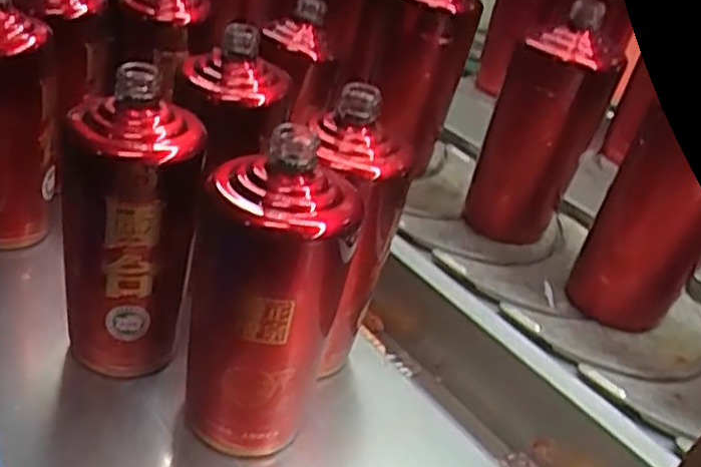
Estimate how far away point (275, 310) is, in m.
0.381
